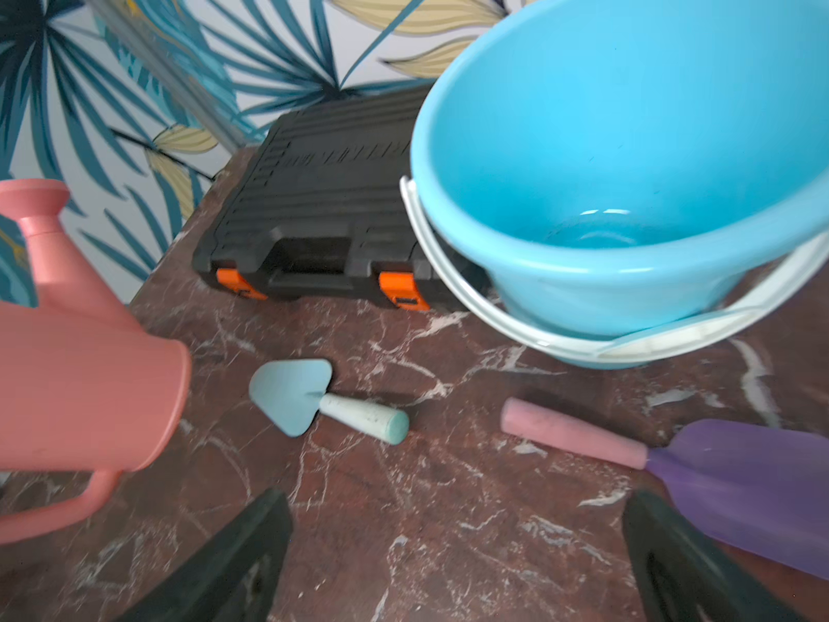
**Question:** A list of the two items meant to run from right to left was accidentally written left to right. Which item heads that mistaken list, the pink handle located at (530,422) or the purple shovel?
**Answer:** the pink handle

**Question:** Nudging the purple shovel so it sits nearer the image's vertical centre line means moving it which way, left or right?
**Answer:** left

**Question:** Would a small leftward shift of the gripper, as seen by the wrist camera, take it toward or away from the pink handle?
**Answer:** away from

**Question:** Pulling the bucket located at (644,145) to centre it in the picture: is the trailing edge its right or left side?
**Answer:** right

